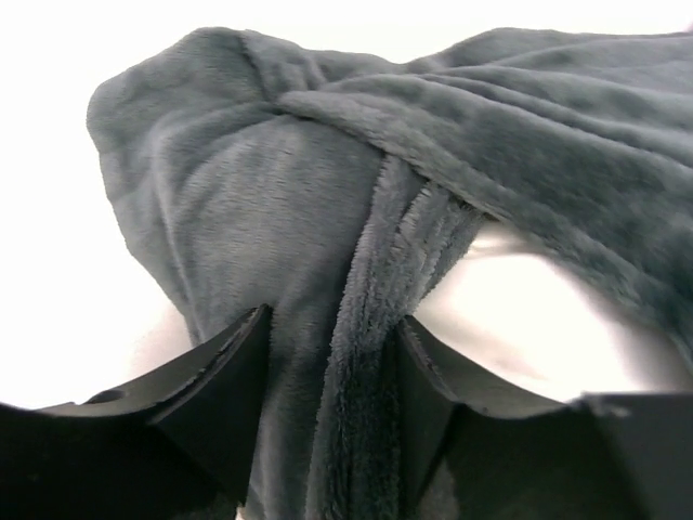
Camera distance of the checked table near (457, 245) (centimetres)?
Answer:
I can't spot any checked table.
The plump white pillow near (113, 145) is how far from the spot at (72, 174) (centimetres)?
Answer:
I don't see a plump white pillow.
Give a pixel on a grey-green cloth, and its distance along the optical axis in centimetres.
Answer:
(368, 282), 12.9 centimetres
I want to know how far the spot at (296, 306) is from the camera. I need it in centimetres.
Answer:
13.6 centimetres
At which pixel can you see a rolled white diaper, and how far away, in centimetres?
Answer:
I can't answer that: there isn't a rolled white diaper in the photo.
